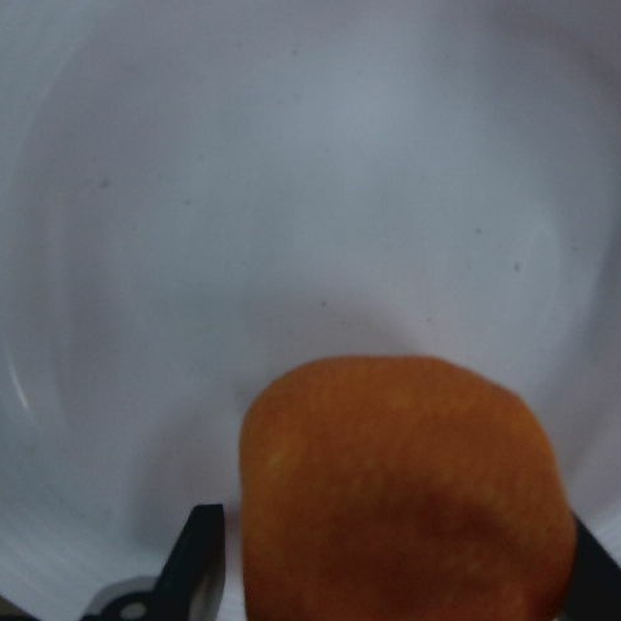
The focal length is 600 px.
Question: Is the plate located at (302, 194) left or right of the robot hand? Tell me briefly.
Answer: Left!

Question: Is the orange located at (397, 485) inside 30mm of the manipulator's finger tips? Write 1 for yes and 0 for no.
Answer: 0

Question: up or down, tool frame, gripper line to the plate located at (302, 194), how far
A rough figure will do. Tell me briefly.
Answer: Target offset 86mm up.

